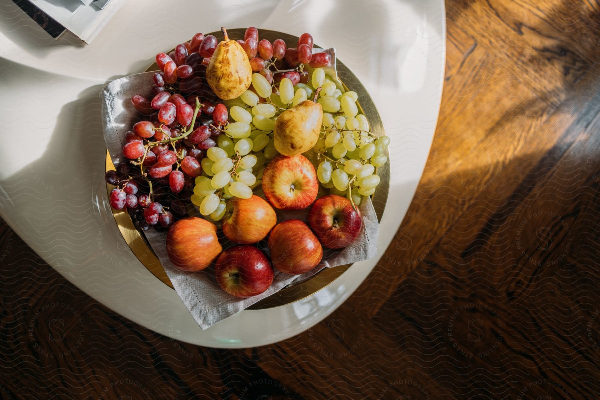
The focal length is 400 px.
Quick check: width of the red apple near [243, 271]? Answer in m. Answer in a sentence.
Side to side, the width of the red apple near [243, 271] is about 0.074 metres.
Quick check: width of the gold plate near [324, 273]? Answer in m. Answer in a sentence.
Side to side, the width of the gold plate near [324, 273] is about 0.370 metres.
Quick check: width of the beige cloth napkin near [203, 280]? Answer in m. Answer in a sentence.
Side to side, the width of the beige cloth napkin near [203, 280] is about 0.344 metres.
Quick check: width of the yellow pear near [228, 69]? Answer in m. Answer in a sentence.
Side to side, the width of the yellow pear near [228, 69] is about 0.053 metres.
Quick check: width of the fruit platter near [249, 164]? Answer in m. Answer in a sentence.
Side to side, the width of the fruit platter near [249, 164] is about 0.361 metres.
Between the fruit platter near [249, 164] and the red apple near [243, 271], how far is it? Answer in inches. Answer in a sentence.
The estimated distance from the fruit platter near [249, 164] to the red apple near [243, 271] is 5.3 inches.
